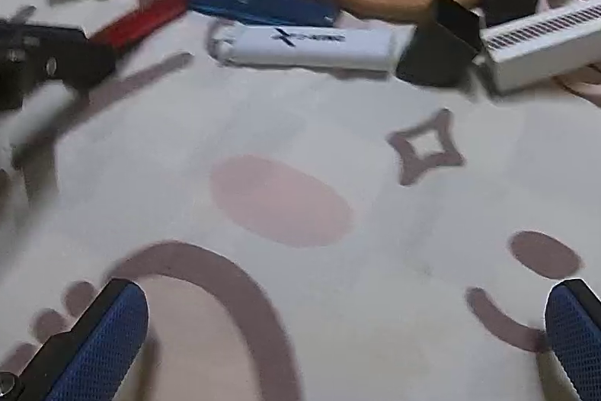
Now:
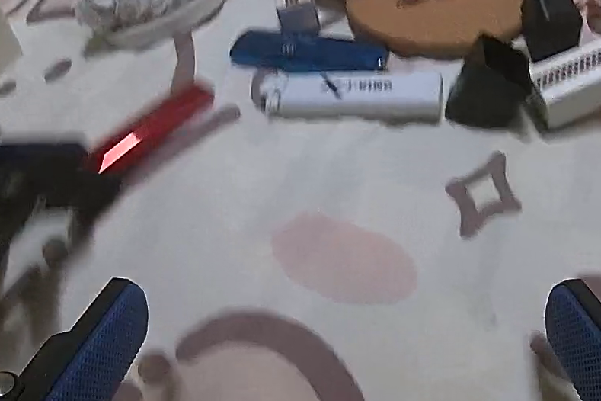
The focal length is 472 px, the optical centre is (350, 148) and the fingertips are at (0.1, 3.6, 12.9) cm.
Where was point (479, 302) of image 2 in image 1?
[415, 250]
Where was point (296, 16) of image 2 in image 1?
out of view
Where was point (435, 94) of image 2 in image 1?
[386, 50]
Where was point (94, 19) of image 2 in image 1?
out of view
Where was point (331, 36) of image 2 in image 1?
out of view
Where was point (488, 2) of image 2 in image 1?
out of view
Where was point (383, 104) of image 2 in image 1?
[334, 56]
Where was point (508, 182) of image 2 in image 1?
[452, 138]
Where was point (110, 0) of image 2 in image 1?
out of view
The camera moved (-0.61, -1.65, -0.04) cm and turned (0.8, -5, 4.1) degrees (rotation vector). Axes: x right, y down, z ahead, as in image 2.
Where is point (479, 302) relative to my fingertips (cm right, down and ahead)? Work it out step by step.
In image 1: (415, 250)
Lens distortion: too large to triangulate
Estimated depth ≈ 13.4 cm
Right of the camera ≈ 3.9 cm
Down from the camera ≈ 4.7 cm
From the fingertips = (right, down, depth) - fingertips = (3.9, 4.7, 13.4) - (0.1, 3.6, 12.9) = (3.8, 1.1, 0.5) cm
Between the fingers? maybe
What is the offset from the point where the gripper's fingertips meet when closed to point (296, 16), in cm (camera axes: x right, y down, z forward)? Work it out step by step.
In image 1: out of view, so can't triangulate
Estimated depth ≈ 23.1 cm
Right of the camera ≈ -2.7 cm
Down from the camera ≈ -6.7 cm
From the fingertips = (right, down, depth) - fingertips = (-2.7, -6.7, 23.1) - (0.1, 3.6, 12.9) = (-2.8, -10.3, 10.2) cm
Between the fingers? no
